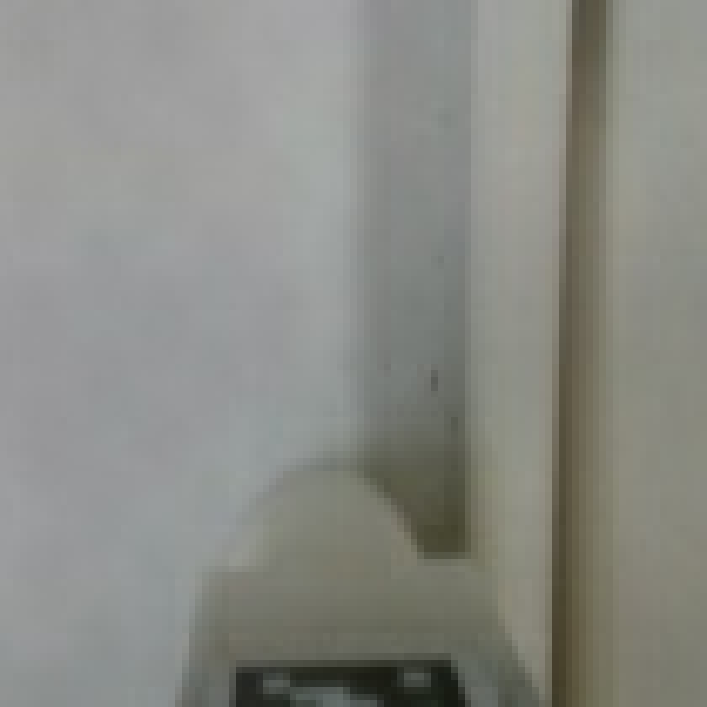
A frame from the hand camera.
(1) What depth does the camera see the surface at (568, 420) at, in millimeters? Roughly is fine. Answer in JSON.
Solution: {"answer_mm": 128}
(2) What depth does the camera see the surface at (582, 57) at, in millimeters? Roughly is fine. Answer in JSON.
Solution: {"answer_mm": 125}
(3) What depth does the camera see the surface at (528, 649) at, in millimeters? Roughly is fine. Answer in JSON.
Solution: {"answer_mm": 128}
(4) What depth does the camera see the surface at (602, 622) at, in millimeters? Roughly is fine. Answer in JSON.
Solution: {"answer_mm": 129}
(5) What depth does the camera see the surface at (575, 77) at, in millimeters? Roughly is fine. Answer in JSON.
Solution: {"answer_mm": 125}
(6) What depth does the camera see the surface at (97, 494) at, in millimeters? Roughly is fine. Answer in JSON.
Solution: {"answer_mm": 148}
